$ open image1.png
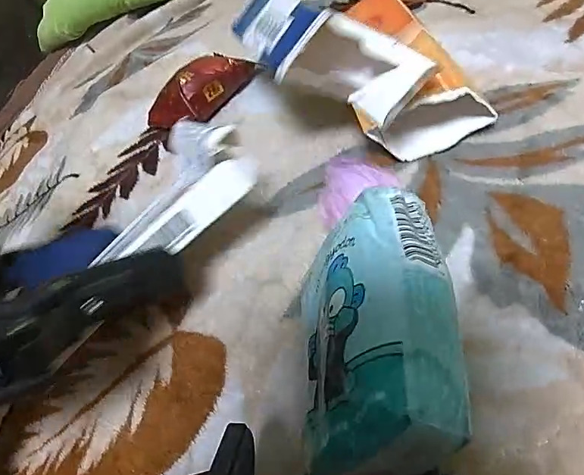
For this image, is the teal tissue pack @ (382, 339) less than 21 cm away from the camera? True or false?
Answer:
True
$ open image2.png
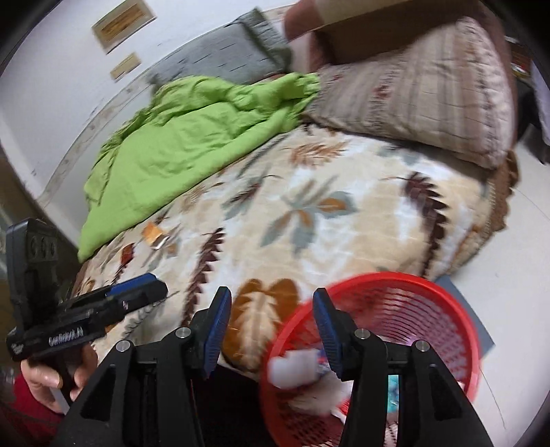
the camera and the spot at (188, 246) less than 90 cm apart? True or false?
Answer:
True
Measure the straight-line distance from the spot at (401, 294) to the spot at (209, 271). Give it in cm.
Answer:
27
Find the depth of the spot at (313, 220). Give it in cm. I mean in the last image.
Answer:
30
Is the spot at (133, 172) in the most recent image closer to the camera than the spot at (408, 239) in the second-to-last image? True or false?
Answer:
False
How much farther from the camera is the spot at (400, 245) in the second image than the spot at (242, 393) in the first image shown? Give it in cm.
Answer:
7
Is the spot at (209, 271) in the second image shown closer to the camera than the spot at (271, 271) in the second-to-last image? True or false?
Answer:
False
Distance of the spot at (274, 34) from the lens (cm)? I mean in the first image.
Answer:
20
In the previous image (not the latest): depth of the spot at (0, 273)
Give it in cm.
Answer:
18
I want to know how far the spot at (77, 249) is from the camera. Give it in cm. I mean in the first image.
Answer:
20
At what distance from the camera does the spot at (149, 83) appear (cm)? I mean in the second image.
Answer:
68
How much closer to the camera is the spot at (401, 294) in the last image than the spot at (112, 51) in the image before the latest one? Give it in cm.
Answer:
30
